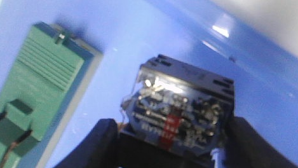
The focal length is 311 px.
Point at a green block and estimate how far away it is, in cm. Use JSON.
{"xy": [32, 97], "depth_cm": 20.9}
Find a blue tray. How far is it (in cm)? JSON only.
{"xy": [283, 120], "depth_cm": 20.5}
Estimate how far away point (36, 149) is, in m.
0.216
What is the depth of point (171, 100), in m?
0.110
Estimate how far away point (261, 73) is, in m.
0.200
